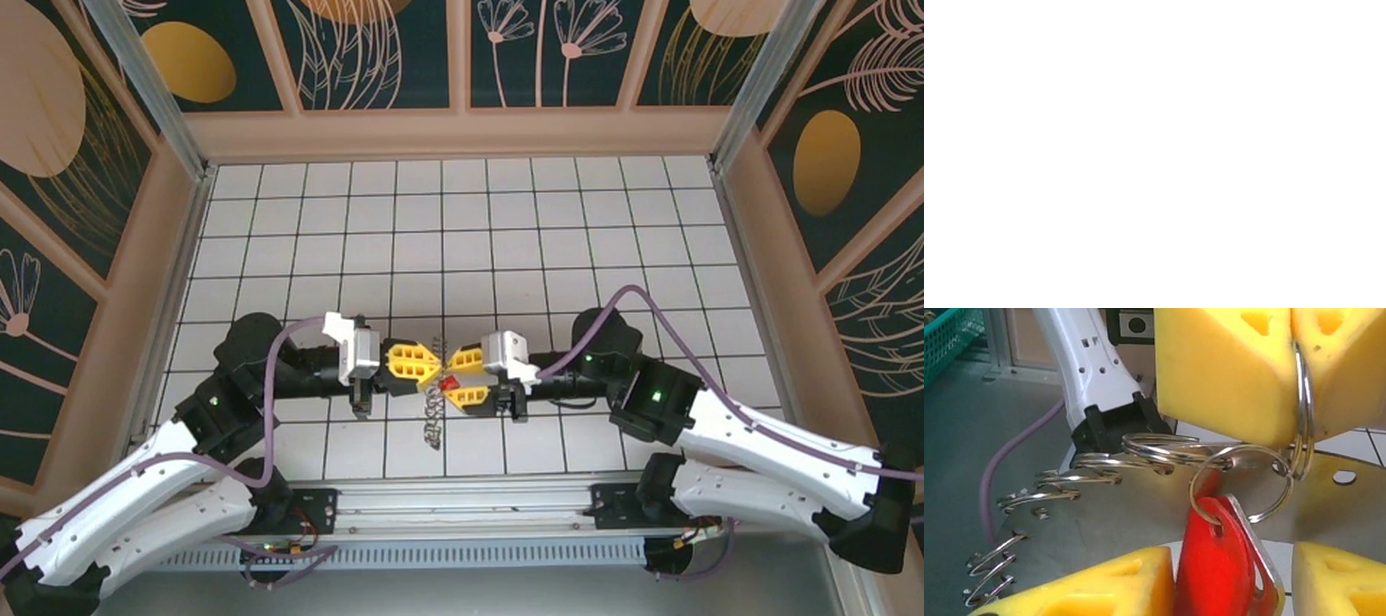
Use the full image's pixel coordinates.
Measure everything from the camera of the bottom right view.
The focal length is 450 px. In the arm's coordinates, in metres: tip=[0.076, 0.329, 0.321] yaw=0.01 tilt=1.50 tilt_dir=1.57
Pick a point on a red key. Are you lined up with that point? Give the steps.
Red key: pixel (1214, 584)
Spot straight below the gripper: (1232, 567)
Error right in the picture ≈ -0.004 m
Error up in the picture ≈ -0.007 m
Picture right, in the arm's axes = (cos(yaw), sin(yaw)) = (cos(0.01), sin(0.01)) = (1.000, 0.010)
Picture up, in the arm's axes = (-sin(yaw), cos(yaw)) = (-0.010, 1.000)
Move = error right × picture right + error up × picture up = -0.004 × (1.000, 0.010) + (-0.007) × (-0.010, 1.000) = (-0.004, -0.007) m
Target = tip + move = (0.076, 0.329) + (-0.004, -0.007) = (0.072, 0.322) m
Distance to move = √((-0.004)² + (-0.007)²) = 0.008 m
Lined up (within 0.02 m)? 0.008 < 0.02, so yes
